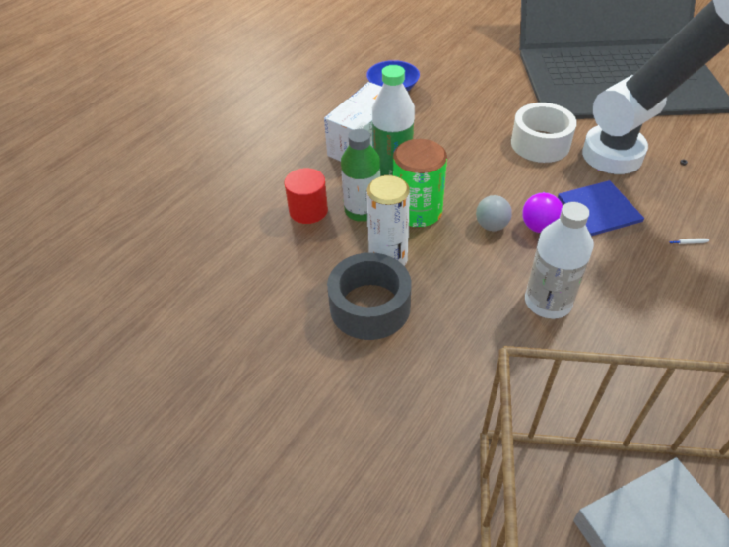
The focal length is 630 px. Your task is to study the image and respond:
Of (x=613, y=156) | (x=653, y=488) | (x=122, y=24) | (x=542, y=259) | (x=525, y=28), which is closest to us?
(x=653, y=488)

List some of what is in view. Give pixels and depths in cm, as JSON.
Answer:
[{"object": "tile", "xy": [603, 207], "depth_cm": 92.5}, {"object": "ball", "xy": [541, 211], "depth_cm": 86.3}, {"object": "bottle", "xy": [560, 263], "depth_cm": 72.6}]

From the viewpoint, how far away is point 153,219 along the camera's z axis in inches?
37.26

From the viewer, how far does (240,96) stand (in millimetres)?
1162

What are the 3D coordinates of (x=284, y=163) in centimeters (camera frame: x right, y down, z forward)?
(-13.2, -18.1, 102.7)

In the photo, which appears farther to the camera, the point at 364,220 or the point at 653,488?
the point at 364,220

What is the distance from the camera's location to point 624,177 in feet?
3.211

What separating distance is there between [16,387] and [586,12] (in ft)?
3.780

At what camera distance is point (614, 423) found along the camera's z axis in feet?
2.302

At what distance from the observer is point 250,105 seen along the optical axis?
3.739ft

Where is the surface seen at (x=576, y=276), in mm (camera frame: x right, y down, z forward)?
(253, 4, 743)

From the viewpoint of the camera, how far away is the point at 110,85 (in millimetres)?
1199

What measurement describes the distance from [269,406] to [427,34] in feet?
2.948

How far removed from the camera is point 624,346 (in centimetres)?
76.9

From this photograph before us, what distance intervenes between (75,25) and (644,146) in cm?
118.6

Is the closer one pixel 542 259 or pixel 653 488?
pixel 653 488

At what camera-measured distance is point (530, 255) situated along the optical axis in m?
0.875

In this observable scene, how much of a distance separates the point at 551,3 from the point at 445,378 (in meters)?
0.829
